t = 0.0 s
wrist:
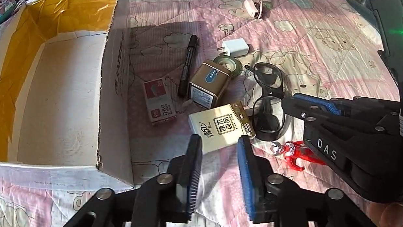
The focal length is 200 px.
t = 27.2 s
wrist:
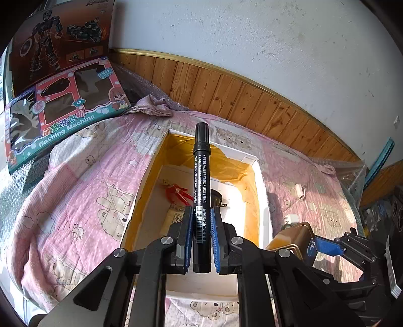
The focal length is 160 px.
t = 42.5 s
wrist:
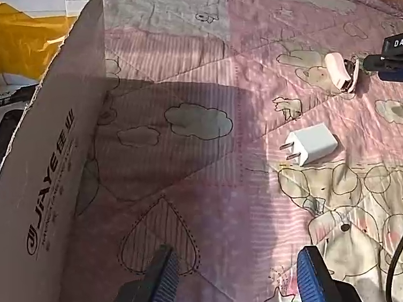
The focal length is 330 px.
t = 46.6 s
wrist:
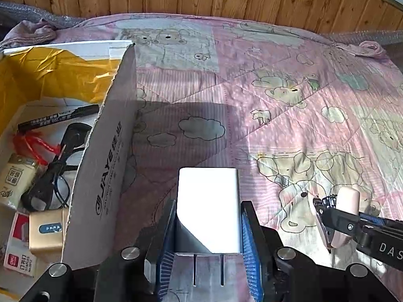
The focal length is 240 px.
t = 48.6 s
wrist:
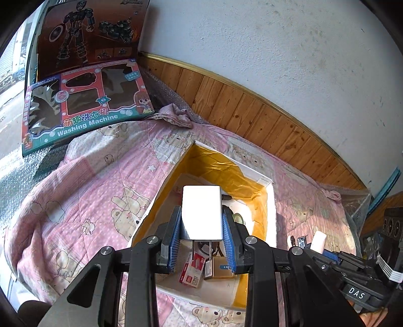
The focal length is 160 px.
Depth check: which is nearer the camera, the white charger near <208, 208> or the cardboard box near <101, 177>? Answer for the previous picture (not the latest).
white charger

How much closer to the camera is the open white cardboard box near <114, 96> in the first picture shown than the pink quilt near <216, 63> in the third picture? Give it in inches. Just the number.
7

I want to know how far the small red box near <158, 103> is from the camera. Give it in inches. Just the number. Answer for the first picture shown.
11

